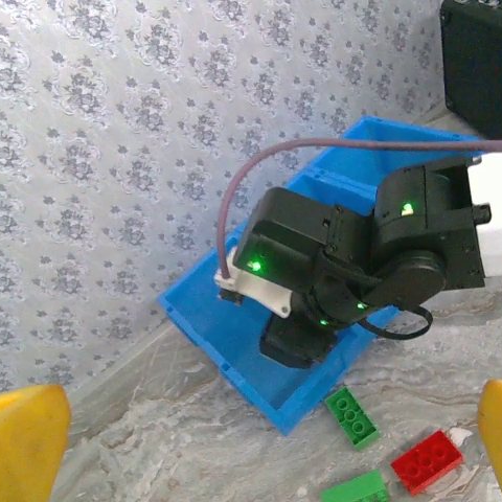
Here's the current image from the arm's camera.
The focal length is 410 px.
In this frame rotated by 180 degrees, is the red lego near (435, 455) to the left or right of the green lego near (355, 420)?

Left.

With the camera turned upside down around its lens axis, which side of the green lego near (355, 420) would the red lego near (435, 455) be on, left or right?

Left.

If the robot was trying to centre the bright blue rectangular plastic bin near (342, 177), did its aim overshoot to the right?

No.

